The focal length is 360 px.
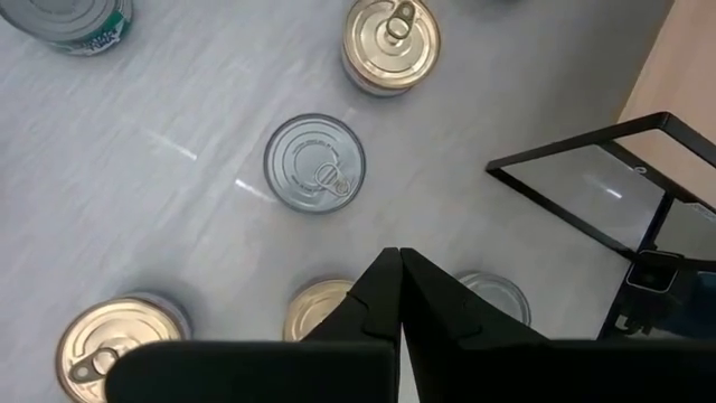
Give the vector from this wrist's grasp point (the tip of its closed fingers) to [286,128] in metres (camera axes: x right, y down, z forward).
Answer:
(-0.072, -0.083, 0.192)

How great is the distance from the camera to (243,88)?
329 millimetres

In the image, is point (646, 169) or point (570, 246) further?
point (570, 246)

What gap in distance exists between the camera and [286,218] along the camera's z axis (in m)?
0.335

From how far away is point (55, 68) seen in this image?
30.0cm

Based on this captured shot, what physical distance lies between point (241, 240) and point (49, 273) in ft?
0.510

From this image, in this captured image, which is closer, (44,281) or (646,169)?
(646,169)

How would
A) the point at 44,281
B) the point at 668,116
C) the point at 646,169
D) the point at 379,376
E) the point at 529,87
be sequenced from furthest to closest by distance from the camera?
the point at 529,87, the point at 44,281, the point at 646,169, the point at 668,116, the point at 379,376

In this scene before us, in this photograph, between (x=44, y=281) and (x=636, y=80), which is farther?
(x=44, y=281)

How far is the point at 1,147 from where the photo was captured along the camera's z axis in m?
0.292

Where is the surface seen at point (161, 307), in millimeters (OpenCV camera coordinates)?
(-155, 79, 280)

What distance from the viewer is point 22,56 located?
0.969ft

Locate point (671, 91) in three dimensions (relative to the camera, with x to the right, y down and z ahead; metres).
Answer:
(0.205, -0.075, 0.236)

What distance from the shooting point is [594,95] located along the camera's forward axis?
399 mm

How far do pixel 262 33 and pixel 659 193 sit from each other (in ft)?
1.550

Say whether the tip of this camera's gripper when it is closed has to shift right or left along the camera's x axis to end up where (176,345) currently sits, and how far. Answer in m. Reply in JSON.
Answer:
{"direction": "left", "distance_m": 0.028}

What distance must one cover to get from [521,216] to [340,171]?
20.4cm

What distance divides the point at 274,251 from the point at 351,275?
0.249ft

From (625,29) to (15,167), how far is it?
2.034ft

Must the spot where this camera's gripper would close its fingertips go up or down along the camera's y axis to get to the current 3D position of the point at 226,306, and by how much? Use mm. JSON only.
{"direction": "down", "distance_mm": 72}

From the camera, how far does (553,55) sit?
390 millimetres

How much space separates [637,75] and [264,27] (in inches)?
11.72

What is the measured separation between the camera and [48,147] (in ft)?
0.979

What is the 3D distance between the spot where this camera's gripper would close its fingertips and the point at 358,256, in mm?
240

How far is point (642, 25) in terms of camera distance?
1.355 ft

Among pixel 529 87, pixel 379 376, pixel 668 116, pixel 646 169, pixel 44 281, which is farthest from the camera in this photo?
pixel 529 87

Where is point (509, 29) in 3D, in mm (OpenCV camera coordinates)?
(157, -185, 380)
